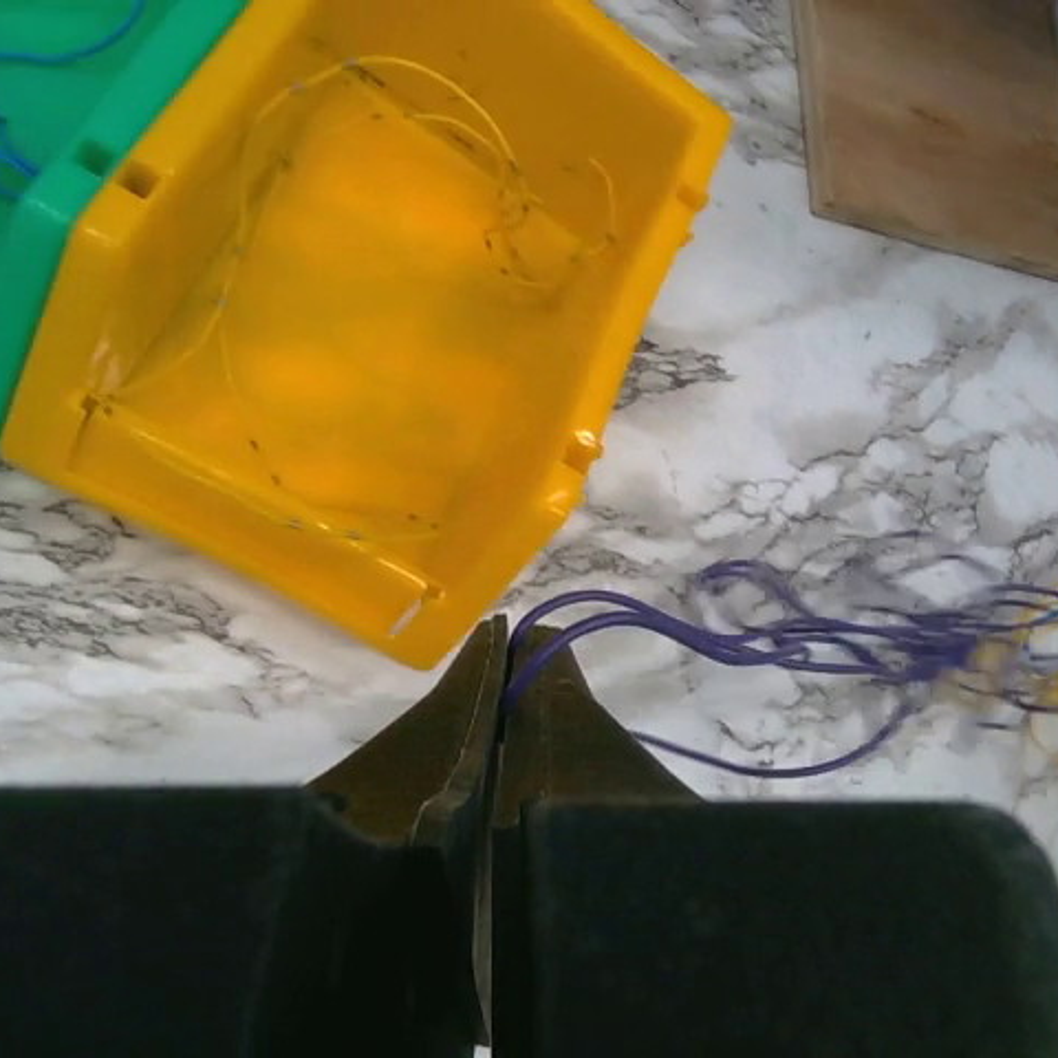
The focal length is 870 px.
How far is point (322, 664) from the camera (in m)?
0.254
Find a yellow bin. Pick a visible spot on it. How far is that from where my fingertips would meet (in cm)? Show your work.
Where the fingertips would meet: at (522, 648), depth ≈ 14.9 cm
Yellow bin: at (349, 303), depth ≈ 27.3 cm
Forward = object depth - fingertip depth = 27.3 - 14.9 = 12.4 cm
Right of the fingertips ≈ -6.0 cm
Down from the fingertips ≈ -9.4 cm
Straight-line distance = √(forward² + right² + down²) = √(12.4² + (-6.0)² + (-9.4)²) = 16.7 cm
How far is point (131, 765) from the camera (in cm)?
22.8
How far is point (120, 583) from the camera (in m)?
0.234
